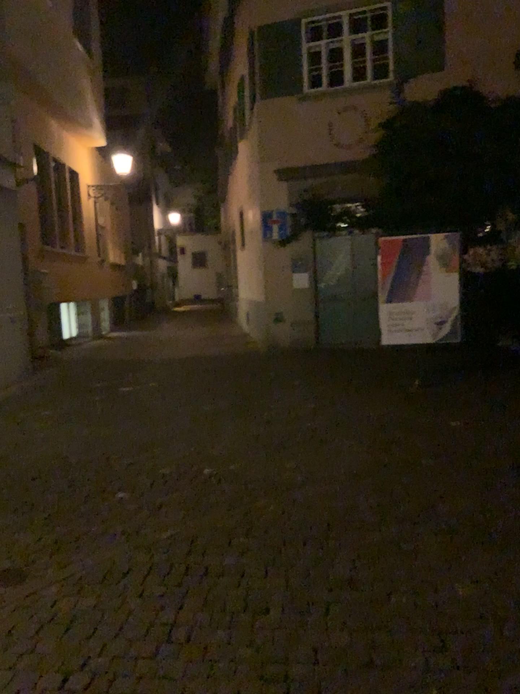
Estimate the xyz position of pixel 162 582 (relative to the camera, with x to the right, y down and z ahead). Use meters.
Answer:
(-0.47, 1.20, 2.86)

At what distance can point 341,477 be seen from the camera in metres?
4.34

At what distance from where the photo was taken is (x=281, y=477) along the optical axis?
434 centimetres

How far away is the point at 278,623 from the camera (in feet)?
8.34

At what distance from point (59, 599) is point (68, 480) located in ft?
5.21

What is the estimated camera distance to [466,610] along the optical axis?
2.66 metres

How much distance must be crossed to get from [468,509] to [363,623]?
1508 millimetres

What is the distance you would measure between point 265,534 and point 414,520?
3.09 ft

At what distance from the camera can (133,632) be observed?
8.14ft

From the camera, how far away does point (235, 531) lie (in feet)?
11.3

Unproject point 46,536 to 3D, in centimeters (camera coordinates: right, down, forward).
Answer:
(-123, 114, 337)

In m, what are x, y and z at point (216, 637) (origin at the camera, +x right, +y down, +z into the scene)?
(-0.18, 1.25, 2.44)

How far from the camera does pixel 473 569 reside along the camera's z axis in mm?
3016

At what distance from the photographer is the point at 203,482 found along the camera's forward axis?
4.23m

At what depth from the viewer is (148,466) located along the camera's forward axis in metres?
4.55
